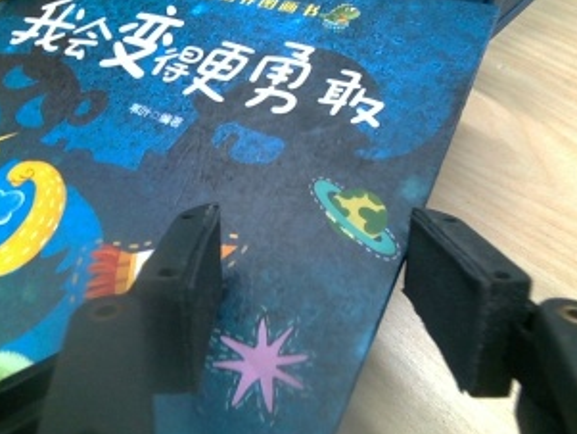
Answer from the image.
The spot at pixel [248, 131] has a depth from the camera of 12.3 centimetres.
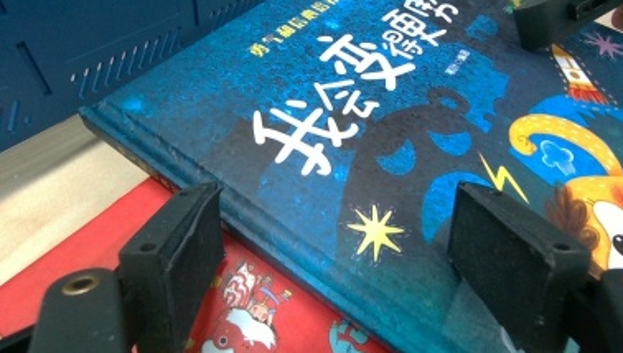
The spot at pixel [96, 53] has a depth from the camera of 15.8 centimetres.
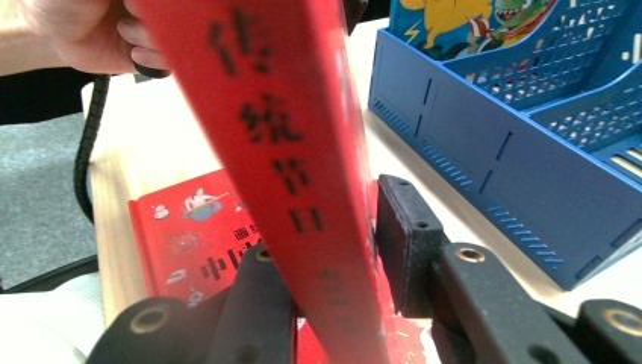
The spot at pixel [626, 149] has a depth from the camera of 32.6 centimetres.
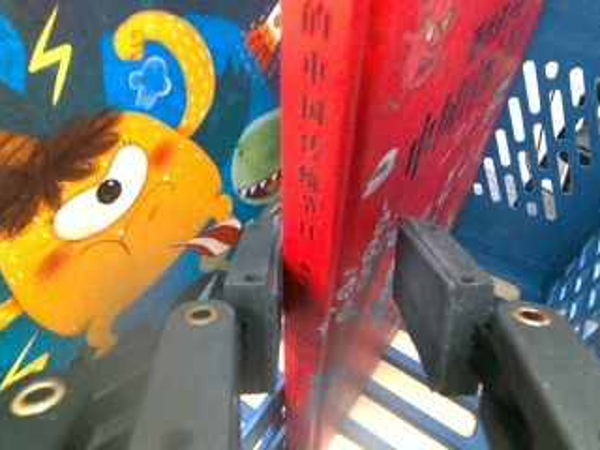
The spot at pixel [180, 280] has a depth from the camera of 17.6 centimetres.
